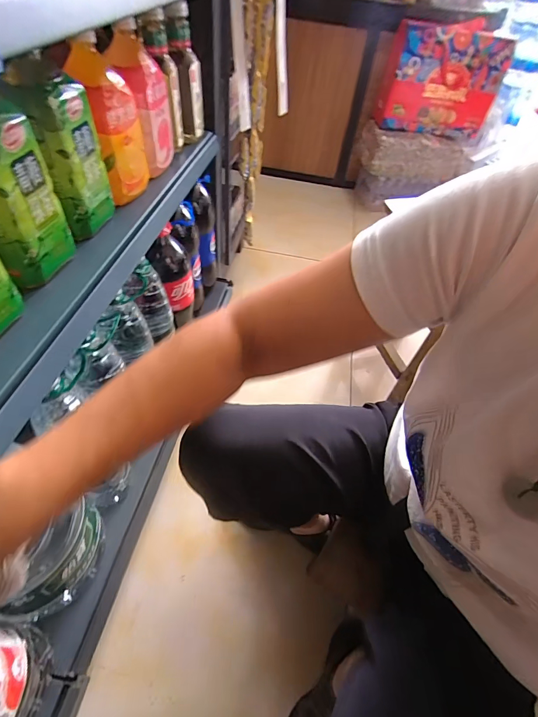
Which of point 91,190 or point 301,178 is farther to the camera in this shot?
point 301,178

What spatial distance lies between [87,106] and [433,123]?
1.626 m

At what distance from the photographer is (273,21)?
0.790 m

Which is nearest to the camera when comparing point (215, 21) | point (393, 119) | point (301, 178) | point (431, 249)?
point (431, 249)

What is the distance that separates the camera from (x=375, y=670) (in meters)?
0.383

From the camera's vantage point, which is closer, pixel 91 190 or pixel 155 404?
pixel 155 404

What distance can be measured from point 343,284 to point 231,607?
703 millimetres

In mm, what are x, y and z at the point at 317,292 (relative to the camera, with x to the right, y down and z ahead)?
(38, -51, 282)

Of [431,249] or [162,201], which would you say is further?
[162,201]

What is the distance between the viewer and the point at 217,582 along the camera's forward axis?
0.724 meters

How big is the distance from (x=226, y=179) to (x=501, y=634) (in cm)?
109.1

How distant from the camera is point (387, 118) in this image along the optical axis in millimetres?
1533

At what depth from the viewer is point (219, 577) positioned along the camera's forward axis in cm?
72.8

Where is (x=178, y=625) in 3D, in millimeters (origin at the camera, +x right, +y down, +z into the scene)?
(-169, 503, 677)

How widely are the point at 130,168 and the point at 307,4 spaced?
1573 millimetres

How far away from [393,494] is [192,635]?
19.53 inches

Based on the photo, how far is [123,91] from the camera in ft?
1.566

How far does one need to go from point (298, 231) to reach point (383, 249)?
146.6 cm

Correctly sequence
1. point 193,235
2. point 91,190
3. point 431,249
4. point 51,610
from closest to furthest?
1. point 431,249
2. point 91,190
3. point 51,610
4. point 193,235

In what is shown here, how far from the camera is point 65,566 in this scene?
1.559ft

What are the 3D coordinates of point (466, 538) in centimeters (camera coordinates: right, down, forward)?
(14.7, 13.5, 26.8)

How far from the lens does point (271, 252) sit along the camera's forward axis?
1.504m

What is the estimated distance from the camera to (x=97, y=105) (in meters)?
0.443
